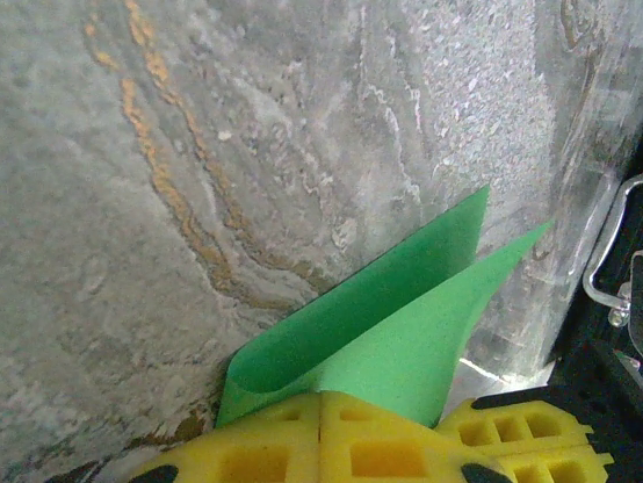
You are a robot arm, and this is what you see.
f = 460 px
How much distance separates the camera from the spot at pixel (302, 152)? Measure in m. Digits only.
0.067
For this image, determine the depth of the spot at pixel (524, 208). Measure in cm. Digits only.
17.1
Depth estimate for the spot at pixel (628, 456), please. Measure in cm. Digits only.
14.6
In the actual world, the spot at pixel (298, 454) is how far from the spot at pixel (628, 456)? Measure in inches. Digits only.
5.3
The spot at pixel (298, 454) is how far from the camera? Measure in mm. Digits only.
66
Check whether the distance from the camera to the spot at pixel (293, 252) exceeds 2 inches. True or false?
True
